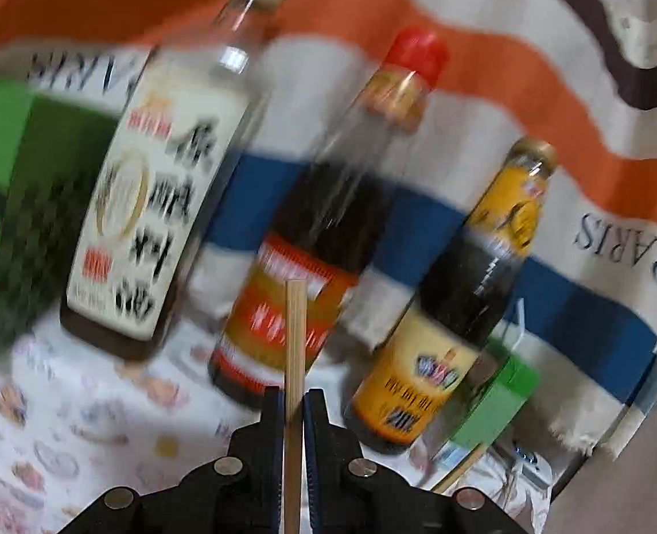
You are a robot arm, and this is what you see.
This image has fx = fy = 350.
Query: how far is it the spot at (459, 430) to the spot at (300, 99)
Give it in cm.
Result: Around 25.7 cm
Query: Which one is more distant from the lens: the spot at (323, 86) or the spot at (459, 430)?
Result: The spot at (459, 430)
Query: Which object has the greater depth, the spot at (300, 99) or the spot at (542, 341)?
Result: The spot at (542, 341)
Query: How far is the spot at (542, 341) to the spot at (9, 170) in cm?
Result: Around 39.8 cm
